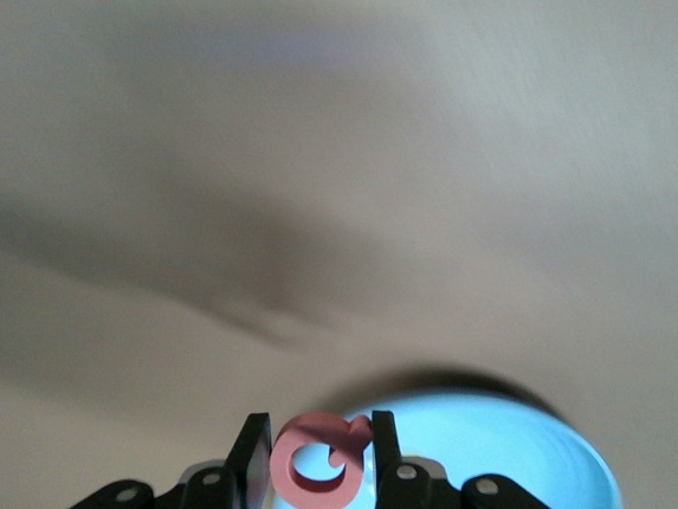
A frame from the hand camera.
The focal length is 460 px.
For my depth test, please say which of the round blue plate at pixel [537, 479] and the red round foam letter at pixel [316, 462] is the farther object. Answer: round blue plate
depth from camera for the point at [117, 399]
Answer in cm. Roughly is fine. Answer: 26
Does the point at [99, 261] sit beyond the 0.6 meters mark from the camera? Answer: No
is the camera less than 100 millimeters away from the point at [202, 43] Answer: No
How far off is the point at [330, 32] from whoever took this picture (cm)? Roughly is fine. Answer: 18
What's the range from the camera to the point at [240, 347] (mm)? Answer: 245
